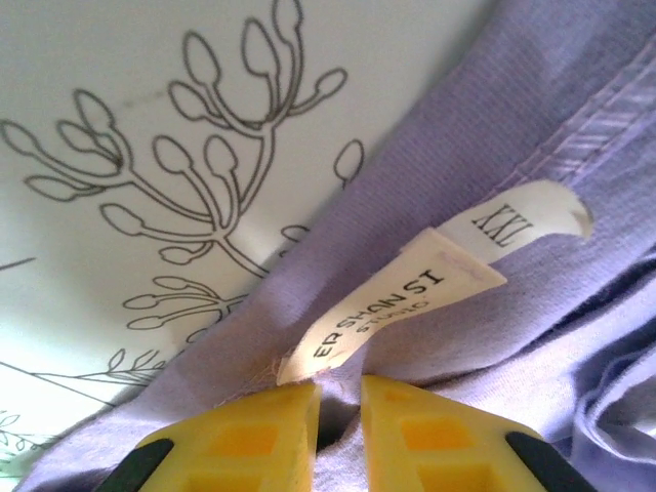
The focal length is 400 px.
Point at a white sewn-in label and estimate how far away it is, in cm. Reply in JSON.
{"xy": [438, 271], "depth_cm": 6.1}
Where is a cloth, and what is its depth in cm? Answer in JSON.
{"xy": [549, 99], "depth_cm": 4.7}
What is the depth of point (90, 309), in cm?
5.9
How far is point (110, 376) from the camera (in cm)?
7.2
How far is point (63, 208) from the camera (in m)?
0.05
